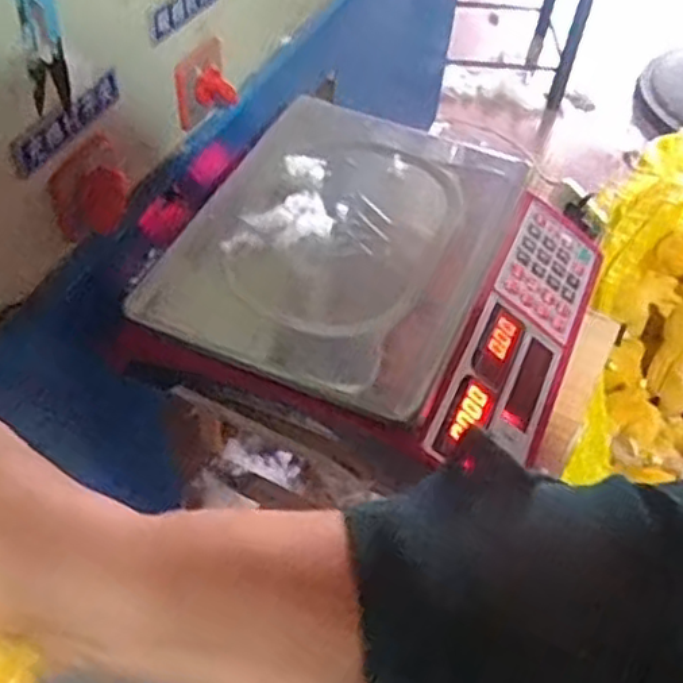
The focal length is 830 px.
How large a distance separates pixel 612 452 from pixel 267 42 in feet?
2.04

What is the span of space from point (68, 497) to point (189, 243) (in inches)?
16.22

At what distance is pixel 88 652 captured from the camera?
25.6 centimetres

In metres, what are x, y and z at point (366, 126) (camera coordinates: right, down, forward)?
(0.022, -0.187, 0.714)

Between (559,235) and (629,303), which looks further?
(629,303)

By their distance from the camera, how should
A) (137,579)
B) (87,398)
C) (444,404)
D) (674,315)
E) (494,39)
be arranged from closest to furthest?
1. (137,579)
2. (444,404)
3. (87,398)
4. (674,315)
5. (494,39)

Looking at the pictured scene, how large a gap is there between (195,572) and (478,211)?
491 mm

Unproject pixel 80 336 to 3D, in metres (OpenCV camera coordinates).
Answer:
(-0.235, -0.005, 0.762)

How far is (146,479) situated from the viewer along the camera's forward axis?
0.80 m

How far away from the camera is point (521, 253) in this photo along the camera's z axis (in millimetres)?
693

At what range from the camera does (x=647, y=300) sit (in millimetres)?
1156

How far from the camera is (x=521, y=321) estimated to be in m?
0.66

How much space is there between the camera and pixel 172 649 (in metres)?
0.26

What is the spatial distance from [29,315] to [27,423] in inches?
3.93

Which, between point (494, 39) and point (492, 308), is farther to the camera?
point (494, 39)

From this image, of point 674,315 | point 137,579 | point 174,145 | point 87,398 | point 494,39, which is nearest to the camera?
point 137,579

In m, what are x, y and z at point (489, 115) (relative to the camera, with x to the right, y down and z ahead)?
(0.299, -0.457, 1.657)

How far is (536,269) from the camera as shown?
69.8 centimetres

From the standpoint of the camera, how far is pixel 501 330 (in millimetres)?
651

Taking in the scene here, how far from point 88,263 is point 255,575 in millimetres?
533

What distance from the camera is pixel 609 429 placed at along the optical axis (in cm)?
100.8

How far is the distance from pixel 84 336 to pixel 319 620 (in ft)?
1.81
